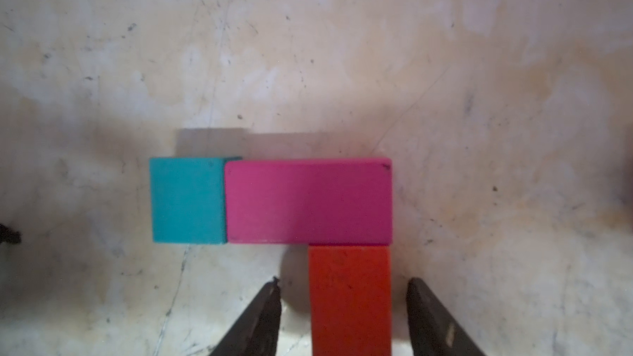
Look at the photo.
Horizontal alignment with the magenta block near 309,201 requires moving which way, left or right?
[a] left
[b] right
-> a
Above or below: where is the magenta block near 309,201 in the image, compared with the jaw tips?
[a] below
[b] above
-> b
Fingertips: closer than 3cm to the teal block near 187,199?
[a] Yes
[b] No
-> b
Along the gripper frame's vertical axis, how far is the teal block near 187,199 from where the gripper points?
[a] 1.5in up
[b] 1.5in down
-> a
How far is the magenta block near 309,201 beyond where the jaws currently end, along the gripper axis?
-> 0.3in
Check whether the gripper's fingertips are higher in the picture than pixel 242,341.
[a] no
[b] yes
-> b
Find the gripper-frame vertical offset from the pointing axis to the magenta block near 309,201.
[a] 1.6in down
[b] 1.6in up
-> b
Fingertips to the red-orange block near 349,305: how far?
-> 0.4in
